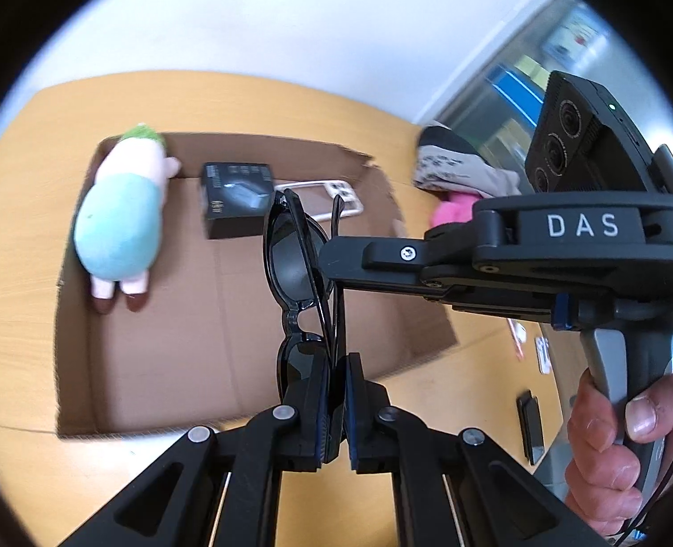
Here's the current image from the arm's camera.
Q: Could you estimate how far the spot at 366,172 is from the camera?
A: 47.1 cm from the camera.
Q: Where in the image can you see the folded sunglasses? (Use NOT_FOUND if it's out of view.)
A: 296,263
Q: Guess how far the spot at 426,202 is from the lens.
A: The camera is 62.7 cm from the spot at 426,202.
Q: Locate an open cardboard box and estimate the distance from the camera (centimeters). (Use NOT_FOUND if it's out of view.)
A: 229,378, 26.0 cm
